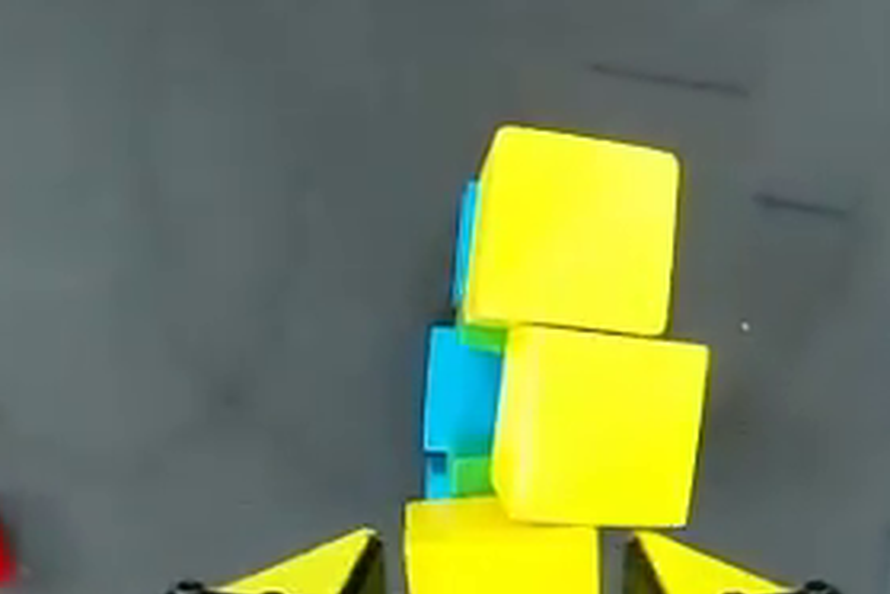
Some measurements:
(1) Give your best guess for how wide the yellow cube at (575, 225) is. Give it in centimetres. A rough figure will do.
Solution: 3
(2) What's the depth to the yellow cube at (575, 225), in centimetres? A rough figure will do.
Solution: 10
